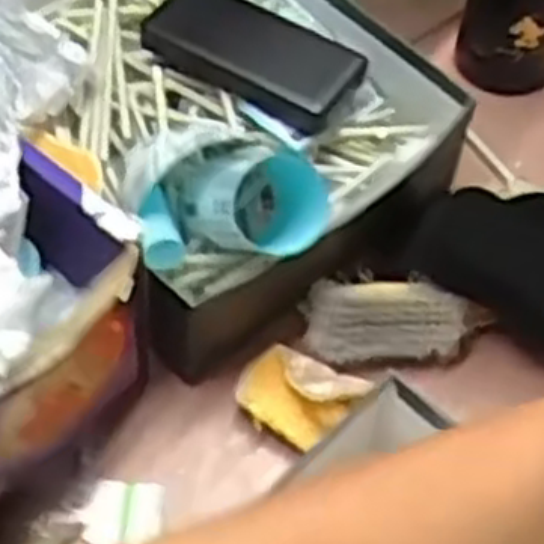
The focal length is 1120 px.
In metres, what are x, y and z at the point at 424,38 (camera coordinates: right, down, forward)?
(0.124, -0.191, 0.915)

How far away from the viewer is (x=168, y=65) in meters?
0.80

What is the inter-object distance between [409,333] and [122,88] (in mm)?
266

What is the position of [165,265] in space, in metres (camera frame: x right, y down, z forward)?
(-0.067, -0.004, 0.701)

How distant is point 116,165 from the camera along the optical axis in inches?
31.13

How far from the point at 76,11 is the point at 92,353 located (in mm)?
297

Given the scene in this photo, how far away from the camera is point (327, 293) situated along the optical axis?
0.72 meters

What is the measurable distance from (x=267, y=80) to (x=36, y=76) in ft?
0.52

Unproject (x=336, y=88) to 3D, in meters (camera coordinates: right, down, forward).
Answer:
(0.044, -0.126, 0.765)

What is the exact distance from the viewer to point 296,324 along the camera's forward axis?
0.76 meters

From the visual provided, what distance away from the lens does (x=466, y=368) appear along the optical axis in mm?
744

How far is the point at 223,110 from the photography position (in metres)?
0.79

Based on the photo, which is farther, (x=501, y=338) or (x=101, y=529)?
(x=501, y=338)

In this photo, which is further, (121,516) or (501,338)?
(501,338)

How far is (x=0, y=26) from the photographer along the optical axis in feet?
2.45

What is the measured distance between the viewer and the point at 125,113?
0.79m

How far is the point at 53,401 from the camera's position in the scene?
63.9 centimetres

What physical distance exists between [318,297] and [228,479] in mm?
128

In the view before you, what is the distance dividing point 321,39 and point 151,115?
0.435 feet

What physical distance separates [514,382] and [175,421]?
0.725ft
